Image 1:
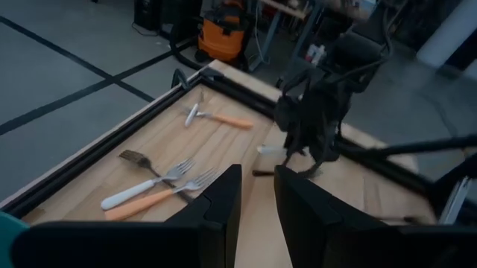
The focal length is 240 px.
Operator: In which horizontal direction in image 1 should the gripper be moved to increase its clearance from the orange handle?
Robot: Right
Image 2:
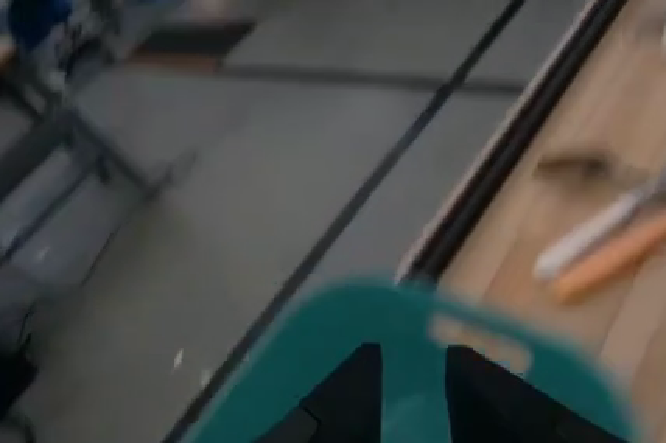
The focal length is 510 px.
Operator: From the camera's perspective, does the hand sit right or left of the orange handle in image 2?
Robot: Left
